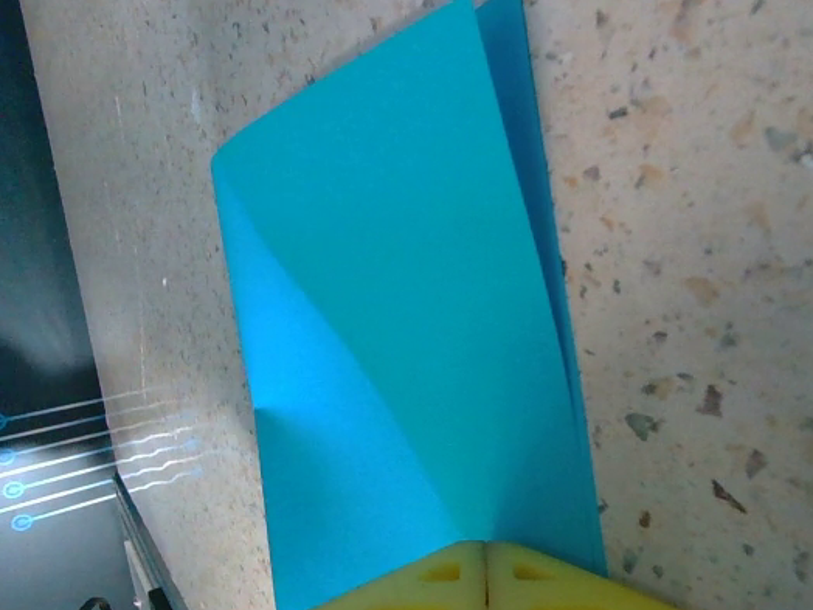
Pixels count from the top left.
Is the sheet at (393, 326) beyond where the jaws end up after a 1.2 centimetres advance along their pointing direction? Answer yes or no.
yes
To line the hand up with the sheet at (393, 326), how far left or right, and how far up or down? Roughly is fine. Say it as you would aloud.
two centimetres to the left, then three centimetres up
